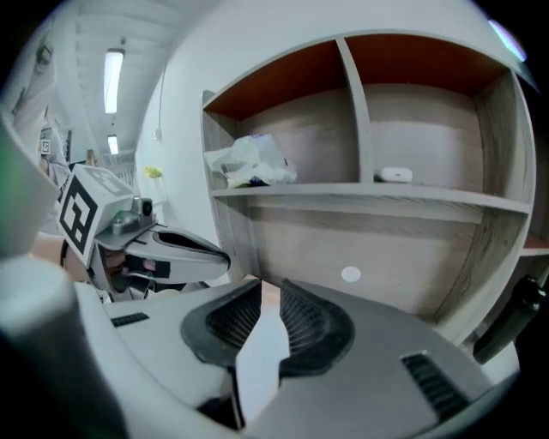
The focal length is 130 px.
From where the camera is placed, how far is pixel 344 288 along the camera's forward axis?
305 mm

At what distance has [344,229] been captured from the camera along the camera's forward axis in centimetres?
27.2

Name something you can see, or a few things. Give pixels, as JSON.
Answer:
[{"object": "paper", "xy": [262, 359]}]

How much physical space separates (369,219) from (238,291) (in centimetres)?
27.8

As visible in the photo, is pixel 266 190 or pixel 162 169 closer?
pixel 266 190

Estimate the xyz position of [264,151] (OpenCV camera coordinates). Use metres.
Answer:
(-0.015, -0.111, 0.206)

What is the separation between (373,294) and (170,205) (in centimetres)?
137.0

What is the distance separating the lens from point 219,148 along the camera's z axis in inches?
11.48

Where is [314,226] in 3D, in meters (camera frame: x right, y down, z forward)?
(0.101, 0.025, 0.312)

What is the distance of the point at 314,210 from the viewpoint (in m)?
0.298

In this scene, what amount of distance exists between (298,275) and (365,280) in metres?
0.194

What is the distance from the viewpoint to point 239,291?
0.080m

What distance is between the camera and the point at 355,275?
0.280 meters

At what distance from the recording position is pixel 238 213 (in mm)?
369

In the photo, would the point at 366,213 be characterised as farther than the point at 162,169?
No

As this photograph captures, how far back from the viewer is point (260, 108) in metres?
0.279

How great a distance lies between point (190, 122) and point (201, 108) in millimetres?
423

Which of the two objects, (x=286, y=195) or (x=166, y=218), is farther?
(x=166, y=218)
